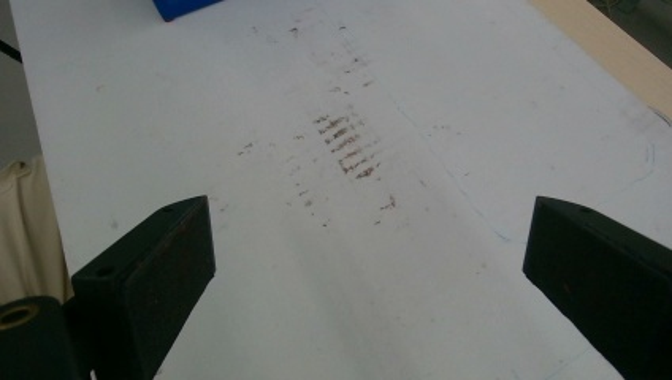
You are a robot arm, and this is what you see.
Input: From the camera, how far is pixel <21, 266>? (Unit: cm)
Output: Its depth is about 39.8 cm.
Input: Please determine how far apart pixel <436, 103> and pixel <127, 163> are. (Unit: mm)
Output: Around 280 mm.
